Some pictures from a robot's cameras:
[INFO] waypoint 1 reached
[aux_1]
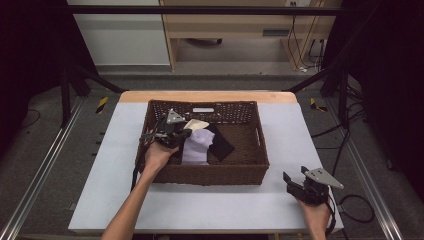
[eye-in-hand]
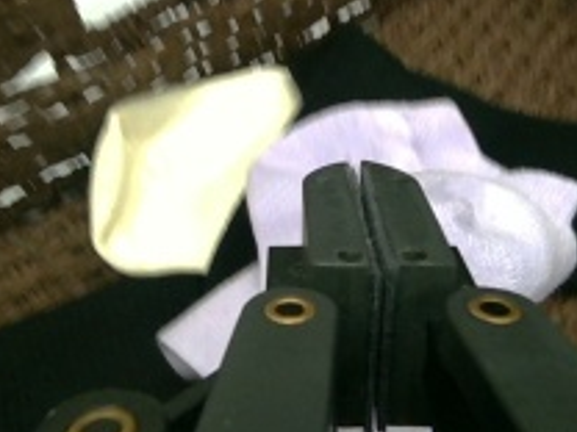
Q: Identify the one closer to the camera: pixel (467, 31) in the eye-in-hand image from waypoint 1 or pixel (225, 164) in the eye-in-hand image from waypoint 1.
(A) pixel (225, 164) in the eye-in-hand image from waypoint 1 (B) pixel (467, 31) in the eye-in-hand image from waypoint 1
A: A
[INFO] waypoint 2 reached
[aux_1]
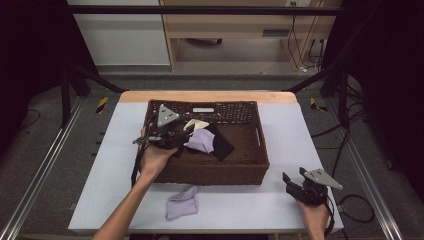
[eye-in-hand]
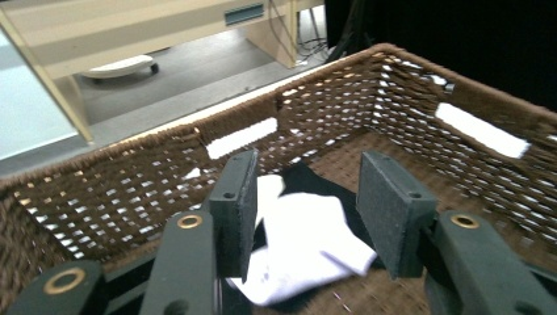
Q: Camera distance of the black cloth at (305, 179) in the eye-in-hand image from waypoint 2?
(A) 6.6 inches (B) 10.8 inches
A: B
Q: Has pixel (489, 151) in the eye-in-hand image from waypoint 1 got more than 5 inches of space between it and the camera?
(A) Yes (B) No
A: A
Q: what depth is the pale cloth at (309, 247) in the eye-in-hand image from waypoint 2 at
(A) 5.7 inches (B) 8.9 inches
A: B
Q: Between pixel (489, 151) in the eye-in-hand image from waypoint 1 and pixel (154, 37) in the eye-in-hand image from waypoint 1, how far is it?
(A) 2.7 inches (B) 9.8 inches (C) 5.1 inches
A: C
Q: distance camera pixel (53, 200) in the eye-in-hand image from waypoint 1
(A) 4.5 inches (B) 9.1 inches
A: B
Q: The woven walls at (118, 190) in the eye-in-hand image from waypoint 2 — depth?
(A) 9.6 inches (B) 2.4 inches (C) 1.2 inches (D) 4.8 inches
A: A
